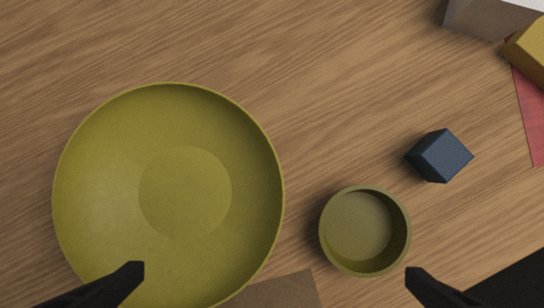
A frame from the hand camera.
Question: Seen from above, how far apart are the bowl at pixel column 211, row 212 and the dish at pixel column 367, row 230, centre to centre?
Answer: 5.7 inches.

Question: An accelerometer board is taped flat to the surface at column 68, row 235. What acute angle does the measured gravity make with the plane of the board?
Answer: 15°.

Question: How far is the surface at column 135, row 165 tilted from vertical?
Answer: 66°.

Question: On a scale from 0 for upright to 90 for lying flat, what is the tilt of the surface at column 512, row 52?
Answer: 0°.

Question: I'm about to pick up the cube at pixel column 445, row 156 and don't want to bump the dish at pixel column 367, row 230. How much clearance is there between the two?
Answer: 1.3 inches.

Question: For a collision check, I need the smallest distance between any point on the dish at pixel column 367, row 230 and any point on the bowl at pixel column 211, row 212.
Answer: 1.2 inches.

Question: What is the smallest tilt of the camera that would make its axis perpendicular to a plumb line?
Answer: 87°.

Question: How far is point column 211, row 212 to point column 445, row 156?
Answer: 7.4 inches.

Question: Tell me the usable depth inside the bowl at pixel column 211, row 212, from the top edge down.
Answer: 1.5 inches.

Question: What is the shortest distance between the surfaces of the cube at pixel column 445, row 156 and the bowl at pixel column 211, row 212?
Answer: 4.1 inches.

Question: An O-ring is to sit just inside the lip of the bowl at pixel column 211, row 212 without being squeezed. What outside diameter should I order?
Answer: 6.4 inches.

